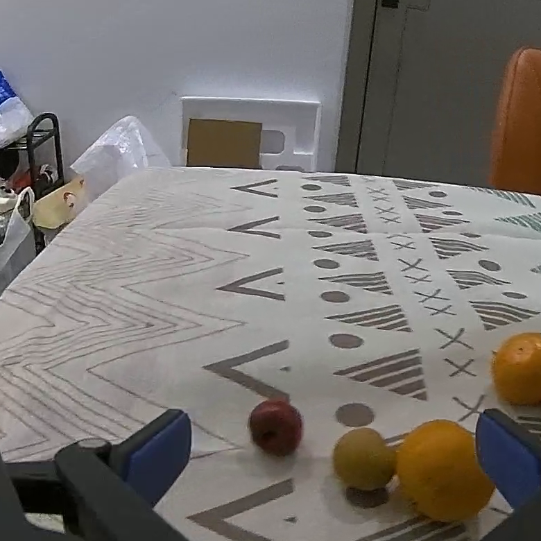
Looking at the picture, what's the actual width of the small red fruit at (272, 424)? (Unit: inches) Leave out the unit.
1
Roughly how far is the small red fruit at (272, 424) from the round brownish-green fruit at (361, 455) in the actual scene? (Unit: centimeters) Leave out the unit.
4
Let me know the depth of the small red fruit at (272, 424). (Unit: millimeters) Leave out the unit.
215
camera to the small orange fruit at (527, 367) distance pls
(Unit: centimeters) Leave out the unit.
25
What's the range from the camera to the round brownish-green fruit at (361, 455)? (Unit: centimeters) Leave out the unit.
20
